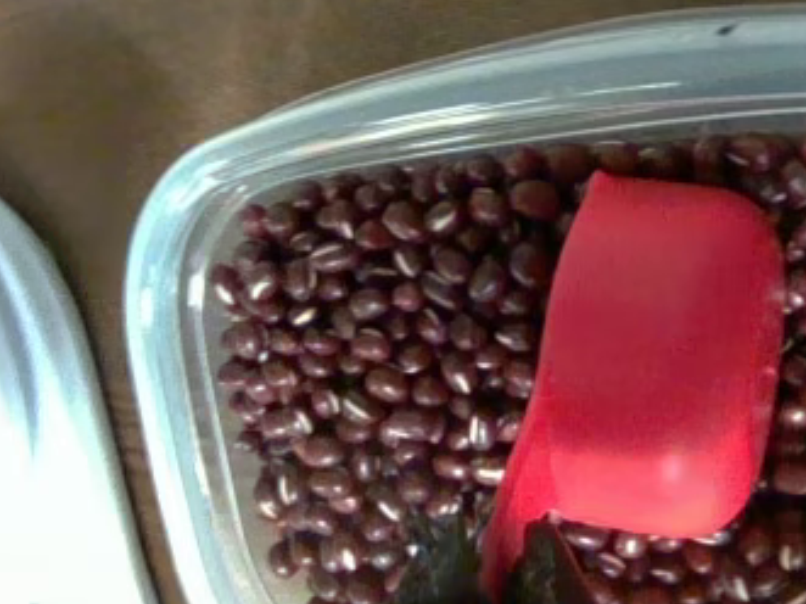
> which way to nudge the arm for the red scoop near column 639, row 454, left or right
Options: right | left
right
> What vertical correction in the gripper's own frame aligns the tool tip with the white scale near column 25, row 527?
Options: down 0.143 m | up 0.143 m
down 0.143 m
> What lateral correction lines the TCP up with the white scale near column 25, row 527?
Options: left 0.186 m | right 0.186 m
left 0.186 m
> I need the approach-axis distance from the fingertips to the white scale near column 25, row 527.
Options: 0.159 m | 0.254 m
0.159 m
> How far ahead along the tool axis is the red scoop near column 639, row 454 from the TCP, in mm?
10 mm
